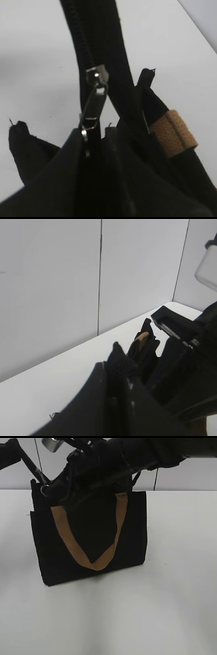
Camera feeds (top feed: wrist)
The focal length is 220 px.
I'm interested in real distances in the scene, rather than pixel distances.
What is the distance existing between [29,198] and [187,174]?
10.7 cm

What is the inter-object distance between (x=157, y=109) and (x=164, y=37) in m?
0.337

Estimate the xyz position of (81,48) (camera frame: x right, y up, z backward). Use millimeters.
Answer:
(-11, 25, -92)

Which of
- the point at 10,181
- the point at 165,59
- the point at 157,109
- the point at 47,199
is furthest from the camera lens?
the point at 165,59

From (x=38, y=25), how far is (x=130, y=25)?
7.36 inches

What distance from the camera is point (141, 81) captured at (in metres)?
0.158

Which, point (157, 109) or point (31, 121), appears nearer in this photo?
point (157, 109)

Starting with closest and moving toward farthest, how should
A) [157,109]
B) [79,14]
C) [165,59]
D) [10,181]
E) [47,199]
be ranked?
[47,199] < [79,14] < [157,109] < [10,181] < [165,59]

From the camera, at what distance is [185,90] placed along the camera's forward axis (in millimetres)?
384

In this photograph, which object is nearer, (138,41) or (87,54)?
(87,54)

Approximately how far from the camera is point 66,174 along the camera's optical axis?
7.6cm

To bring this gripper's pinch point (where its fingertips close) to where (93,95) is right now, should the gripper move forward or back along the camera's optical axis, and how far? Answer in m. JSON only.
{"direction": "back", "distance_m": 0.022}

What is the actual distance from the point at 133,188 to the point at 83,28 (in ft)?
0.203

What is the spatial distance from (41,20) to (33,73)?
14.0 cm

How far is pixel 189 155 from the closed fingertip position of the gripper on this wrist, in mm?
63

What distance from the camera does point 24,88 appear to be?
14.14 inches

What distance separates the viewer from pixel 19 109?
0.338 meters

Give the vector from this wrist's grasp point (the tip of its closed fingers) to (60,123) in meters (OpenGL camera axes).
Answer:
(-0.065, -0.003, -0.210)

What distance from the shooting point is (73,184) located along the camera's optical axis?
71 mm

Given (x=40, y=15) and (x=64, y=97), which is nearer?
(x=64, y=97)

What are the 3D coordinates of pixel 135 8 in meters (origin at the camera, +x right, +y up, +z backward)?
(0.060, 0.220, -0.489)

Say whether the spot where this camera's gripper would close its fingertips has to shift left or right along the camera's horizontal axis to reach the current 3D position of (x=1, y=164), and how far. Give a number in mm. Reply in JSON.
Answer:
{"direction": "left", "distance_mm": 136}

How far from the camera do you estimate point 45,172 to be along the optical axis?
77 millimetres

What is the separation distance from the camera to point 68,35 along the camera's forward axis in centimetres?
43.0

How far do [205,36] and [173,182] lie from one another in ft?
1.449

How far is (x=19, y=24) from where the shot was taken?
1.422 feet

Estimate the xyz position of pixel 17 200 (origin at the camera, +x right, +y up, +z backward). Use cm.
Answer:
(-2.5, -2.5, -6.1)
